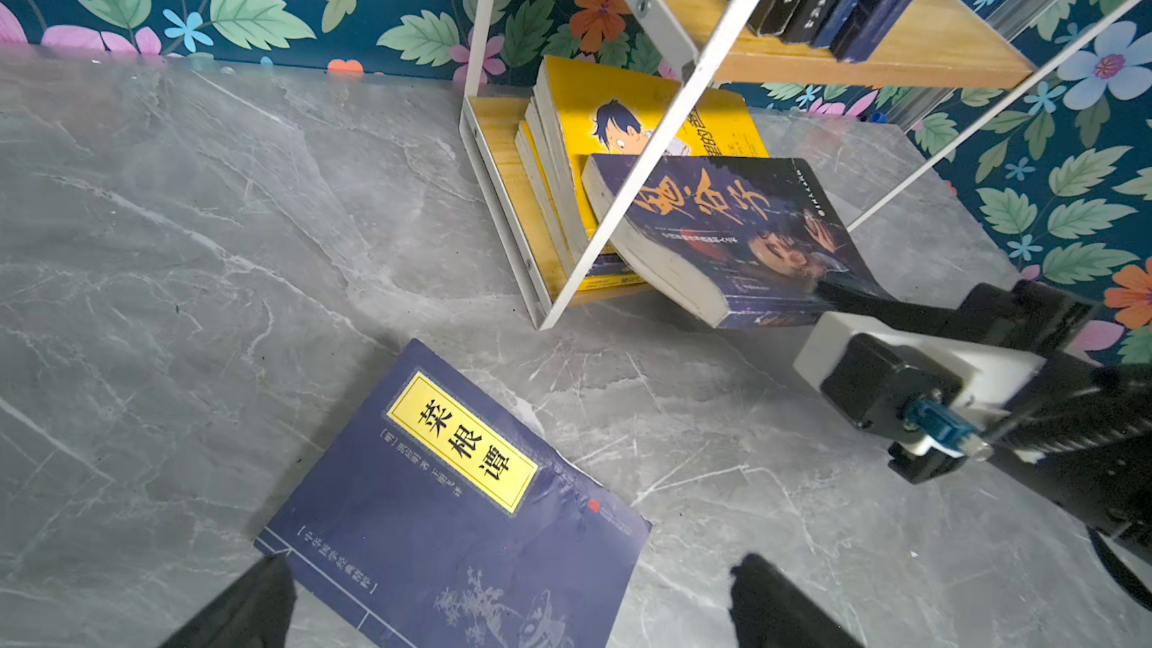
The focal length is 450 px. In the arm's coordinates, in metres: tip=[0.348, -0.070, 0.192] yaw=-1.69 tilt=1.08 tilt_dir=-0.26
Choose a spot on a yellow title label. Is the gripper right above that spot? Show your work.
Yellow title label: pixel (462, 441)
Going straight down, the gripper lands at: (426, 624)
Offset right in the image ≈ 0.011 m
Offset up in the image ≈ 0.086 m
Image right, in the arm's axes = (cos(yaw), sin(yaw)) = (cos(-1.69), sin(-1.69)) = (-0.119, -0.993)
Image up, in the arm's axes = (-sin(yaw), cos(yaw)) = (0.993, -0.119)
Move = offset right × image right + offset up × image up = 0.011 × (-0.119, -0.993) + 0.086 × (0.993, -0.119) = (0.084, -0.021) m
Goal = tip + move = (0.348, -0.070) + (0.084, -0.021) = (0.432, -0.091) m
Length of the move = √(0.084² + (-0.021)²) = 0.087 m
Lined up (within 0.02 m)? 0.087 ≥ 0.02, so no
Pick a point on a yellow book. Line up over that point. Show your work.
Yellow book: pixel (635, 104)
Going straight down, the gripper lands at: (426, 624)
Offset right in the image ≈ 0.119 m
Offset up in the image ≈ 0.322 m
Image right, in the arm's axes = (cos(yaw), sin(yaw)) = (cos(-1.69), sin(-1.69)) = (-0.119, -0.993)
Image up, in the arm's axes = (-sin(yaw), cos(yaw)) = (0.993, -0.119)
Move = offset right × image right + offset up × image up = 0.119 × (-0.119, -0.993) + 0.322 × (0.993, -0.119) = (0.306, -0.156) m
Goal = tip + move = (0.348, -0.070) + (0.306, -0.156) = (0.654, -0.226) m
Length of the move = √(0.306² + (-0.156)²) = 0.343 m
Lined up before moving (within 0.02 m)? 0.343 ≥ 0.02, so no
